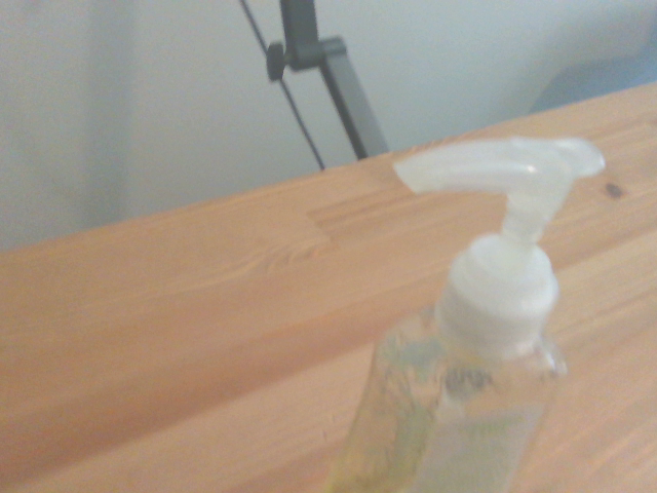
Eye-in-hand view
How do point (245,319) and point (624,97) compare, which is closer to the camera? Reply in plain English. Point (245,319) is nearer the lens.
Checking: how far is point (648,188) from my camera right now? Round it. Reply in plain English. I'd say 0.47 meters.
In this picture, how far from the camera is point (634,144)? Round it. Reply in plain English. Depth: 0.53 meters.
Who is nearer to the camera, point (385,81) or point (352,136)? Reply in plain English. Point (352,136) is the nearer one.
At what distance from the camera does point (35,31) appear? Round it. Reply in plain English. Its depth is about 0.59 meters.
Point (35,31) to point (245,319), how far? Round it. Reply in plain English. Best guess: 0.42 meters.
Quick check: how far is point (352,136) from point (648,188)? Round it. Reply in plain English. Straight line: 0.24 meters.
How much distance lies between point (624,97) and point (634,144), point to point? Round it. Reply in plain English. ~0.09 meters
